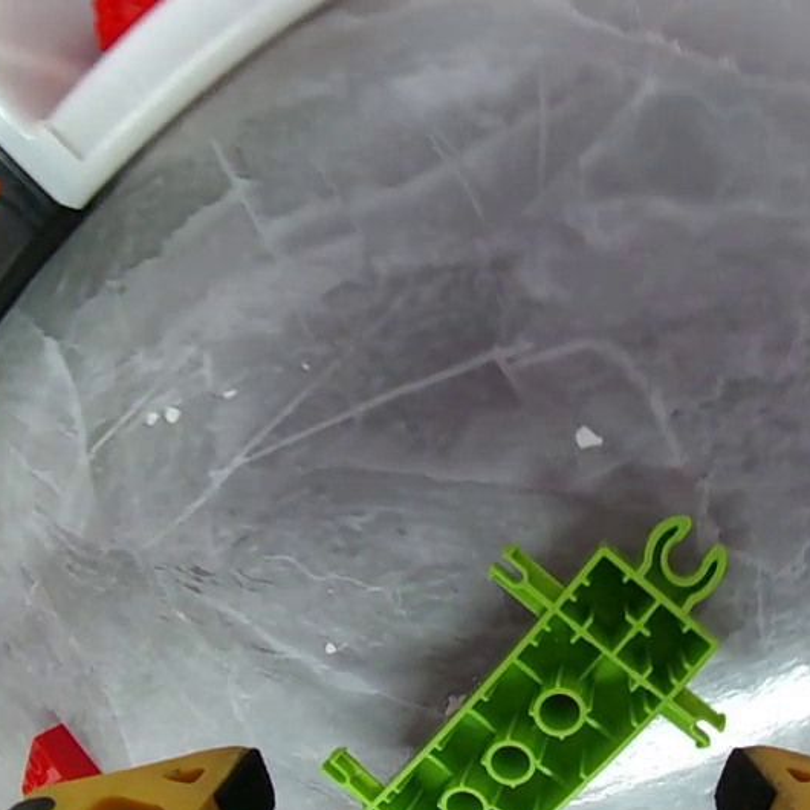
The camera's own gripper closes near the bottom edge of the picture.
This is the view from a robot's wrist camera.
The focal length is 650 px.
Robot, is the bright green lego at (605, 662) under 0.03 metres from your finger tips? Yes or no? No
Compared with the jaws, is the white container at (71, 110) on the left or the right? Left
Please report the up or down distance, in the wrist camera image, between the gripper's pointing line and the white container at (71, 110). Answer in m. 0.116 metres up
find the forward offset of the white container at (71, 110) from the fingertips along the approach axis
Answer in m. 0.099 metres
